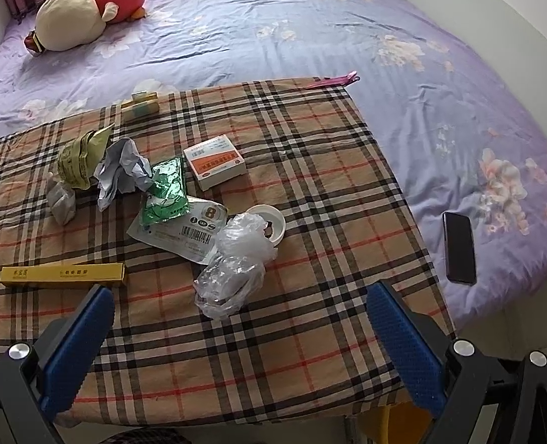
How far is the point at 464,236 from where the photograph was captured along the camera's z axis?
1.872 feet

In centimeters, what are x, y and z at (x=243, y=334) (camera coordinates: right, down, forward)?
(-2.2, 9.0, 23.5)

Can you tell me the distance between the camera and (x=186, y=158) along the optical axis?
30.0 centimetres

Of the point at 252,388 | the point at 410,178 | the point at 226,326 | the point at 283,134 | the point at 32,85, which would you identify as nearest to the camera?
the point at 252,388

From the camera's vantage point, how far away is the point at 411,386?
79 mm

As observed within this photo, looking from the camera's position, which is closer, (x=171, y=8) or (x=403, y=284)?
(x=403, y=284)

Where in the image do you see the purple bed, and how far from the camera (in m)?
(294,17), 0.989 m

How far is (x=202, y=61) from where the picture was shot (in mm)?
815

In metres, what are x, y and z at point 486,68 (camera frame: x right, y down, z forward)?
(0.818, -0.540, 0.842)

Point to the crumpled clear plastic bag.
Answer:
(231, 263)

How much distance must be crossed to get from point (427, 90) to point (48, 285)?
1.003 m

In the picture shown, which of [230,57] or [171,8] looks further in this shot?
[171,8]

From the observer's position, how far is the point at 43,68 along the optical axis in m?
0.810

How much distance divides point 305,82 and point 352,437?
0.919 m

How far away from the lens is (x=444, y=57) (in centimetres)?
88.3

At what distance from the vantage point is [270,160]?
32.1 centimetres

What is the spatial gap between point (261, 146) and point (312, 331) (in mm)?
200

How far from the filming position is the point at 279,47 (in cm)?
86.7

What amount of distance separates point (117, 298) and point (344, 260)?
0.203m
